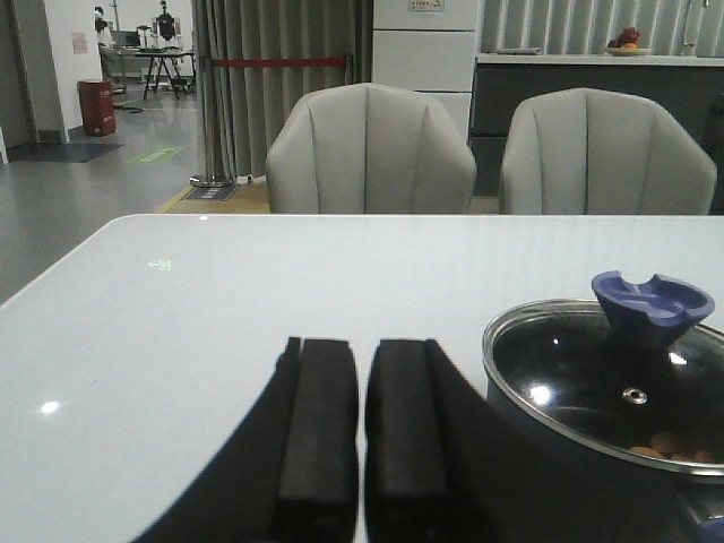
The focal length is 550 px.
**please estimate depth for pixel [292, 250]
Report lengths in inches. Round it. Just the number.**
29

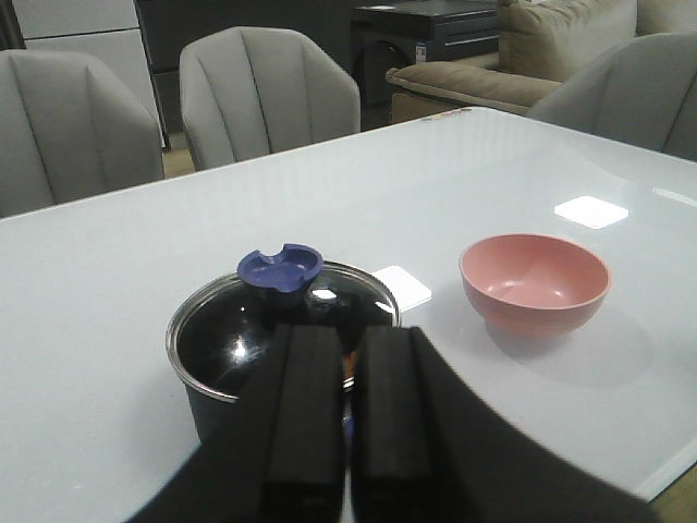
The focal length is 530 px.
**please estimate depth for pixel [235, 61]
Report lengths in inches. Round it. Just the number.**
54

